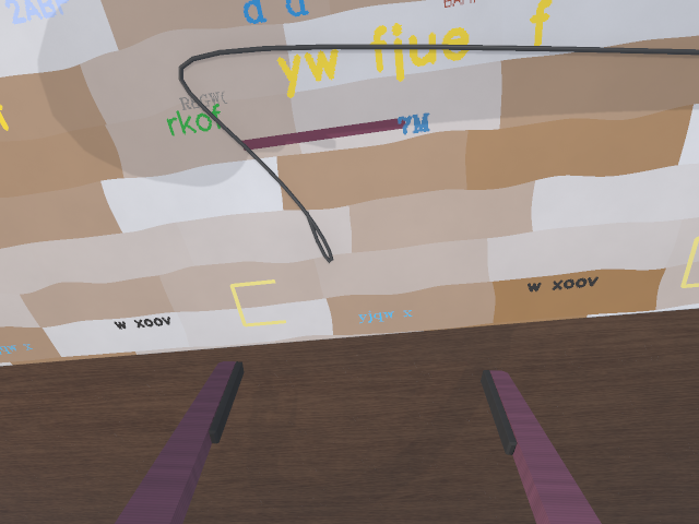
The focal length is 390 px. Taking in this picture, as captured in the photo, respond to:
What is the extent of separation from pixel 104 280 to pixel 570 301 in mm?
427

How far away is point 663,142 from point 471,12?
17.0 cm

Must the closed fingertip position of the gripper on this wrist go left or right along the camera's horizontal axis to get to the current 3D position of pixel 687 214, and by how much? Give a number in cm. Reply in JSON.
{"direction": "right", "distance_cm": 26.3}

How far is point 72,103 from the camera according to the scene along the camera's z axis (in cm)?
29.1

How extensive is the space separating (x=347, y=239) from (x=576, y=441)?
1546mm

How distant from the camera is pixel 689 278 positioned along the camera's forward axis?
1.098 feet

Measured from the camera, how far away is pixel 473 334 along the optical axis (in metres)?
1.235

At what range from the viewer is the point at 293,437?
1.506m

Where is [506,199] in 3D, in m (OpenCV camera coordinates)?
(0.124, -0.050, 0.310)

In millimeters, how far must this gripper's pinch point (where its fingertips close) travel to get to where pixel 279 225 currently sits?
231

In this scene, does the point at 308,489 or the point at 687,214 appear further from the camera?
the point at 308,489

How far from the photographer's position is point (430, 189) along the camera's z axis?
0.309 meters

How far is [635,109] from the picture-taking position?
27.5 centimetres

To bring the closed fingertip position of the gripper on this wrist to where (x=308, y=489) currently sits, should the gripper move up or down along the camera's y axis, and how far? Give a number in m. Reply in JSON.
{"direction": "down", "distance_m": 0.933}

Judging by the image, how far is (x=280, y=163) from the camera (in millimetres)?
305

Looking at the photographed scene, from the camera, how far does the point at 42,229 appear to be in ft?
1.124

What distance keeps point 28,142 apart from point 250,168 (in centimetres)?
17.5

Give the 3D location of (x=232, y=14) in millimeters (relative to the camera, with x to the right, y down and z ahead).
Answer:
(-78, -164, 260)

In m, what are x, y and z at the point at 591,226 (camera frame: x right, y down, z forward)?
(0.196, -0.029, 0.317)

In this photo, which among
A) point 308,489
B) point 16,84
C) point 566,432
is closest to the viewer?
point 16,84

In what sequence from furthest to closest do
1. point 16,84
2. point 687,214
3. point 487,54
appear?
point 687,214 > point 16,84 > point 487,54

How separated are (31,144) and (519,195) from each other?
0.386m

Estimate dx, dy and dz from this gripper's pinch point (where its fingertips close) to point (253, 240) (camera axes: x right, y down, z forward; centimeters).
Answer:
(-8.6, -5.1, 22.1)

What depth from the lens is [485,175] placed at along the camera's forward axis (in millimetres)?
301

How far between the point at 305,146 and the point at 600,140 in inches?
8.54

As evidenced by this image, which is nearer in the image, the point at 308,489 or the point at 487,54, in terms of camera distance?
the point at 487,54
